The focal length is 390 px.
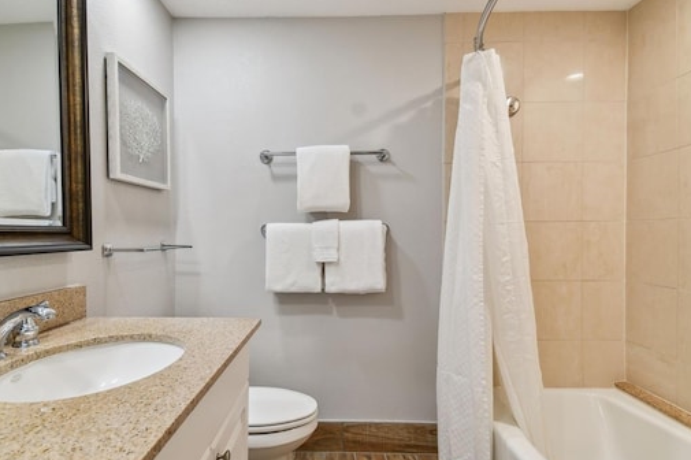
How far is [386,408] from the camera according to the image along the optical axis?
1990 millimetres

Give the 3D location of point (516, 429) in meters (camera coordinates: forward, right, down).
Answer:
(1.55, 0.67, 0.78)

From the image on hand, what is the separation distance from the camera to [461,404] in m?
1.60

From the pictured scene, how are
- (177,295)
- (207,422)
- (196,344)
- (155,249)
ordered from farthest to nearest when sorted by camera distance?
1. (177,295)
2. (155,249)
3. (196,344)
4. (207,422)

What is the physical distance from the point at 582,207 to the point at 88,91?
7.10 feet

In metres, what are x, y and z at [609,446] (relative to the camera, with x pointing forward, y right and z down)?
(1.81, 1.19, 0.99)

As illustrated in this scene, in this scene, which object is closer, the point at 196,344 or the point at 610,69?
the point at 196,344

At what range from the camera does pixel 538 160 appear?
1.99 metres

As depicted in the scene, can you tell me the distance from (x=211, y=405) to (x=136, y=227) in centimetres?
103

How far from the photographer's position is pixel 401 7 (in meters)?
1.94

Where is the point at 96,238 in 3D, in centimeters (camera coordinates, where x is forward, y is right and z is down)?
(130, -86, 3)

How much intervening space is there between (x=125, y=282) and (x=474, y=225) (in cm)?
140

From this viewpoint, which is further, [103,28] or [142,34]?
[142,34]

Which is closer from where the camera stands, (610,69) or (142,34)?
(142,34)

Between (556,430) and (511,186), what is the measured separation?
118 cm

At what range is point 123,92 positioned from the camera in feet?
4.84

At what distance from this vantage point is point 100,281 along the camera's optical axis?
1.31 meters

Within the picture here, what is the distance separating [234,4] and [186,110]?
560 millimetres

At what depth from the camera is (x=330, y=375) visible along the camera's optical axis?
1.99 meters

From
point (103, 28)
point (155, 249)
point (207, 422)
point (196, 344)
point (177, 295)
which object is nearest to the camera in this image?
point (207, 422)

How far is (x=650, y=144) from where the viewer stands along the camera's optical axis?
6.06 ft

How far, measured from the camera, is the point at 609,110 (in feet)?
6.56

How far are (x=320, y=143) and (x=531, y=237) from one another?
3.80ft
